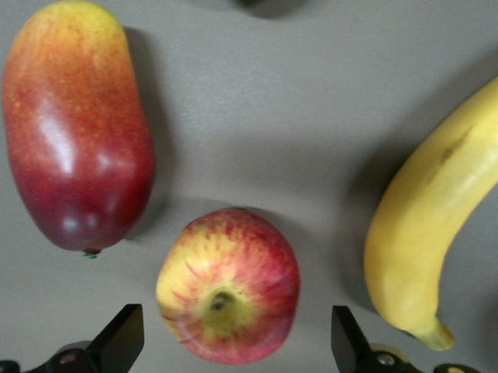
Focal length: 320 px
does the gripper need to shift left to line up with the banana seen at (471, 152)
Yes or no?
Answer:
no
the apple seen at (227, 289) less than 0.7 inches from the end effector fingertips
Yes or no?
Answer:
no
